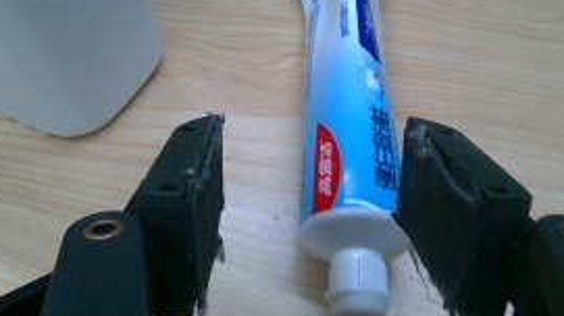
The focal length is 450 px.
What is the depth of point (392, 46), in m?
0.226
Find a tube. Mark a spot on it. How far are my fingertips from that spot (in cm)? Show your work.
Where the fingertips would meet: pixel (311, 163), depth ≈ 11.2 cm
Tube: pixel (346, 96), depth ≈ 15.6 cm
Ahead = object depth − fingertip depth = 15.6 − 11.2 = 4.4 cm
Right of the fingertips ≈ 1.5 cm
Down from the fingertips ≈ -2.0 cm
Distance = √(ahead² + right² + down²) = √(4.4² + 1.5² + (-2.0)²) = 5.1 cm
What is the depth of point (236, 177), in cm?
18.2
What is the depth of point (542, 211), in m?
0.172
